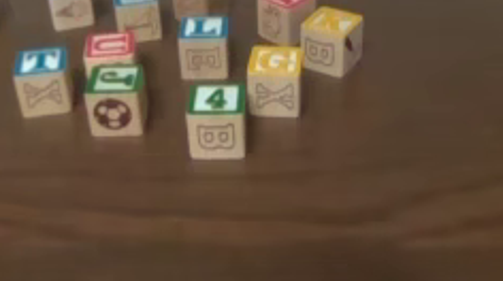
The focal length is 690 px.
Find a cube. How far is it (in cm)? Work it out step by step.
Location: (331, 28)
Edge pixels: (328, 73), (334, 9)
Size in the image = sqrt((334 - 328)**2 + (73 - 9)**2) = 64 px
Real size ~ 4.0 cm
Distance from the camera = focal length * real size / size in the image = 690 * 4.0 / 64 = 43.1 cm
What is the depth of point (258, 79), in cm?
39.4
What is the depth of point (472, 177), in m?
0.351
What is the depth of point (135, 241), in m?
0.330
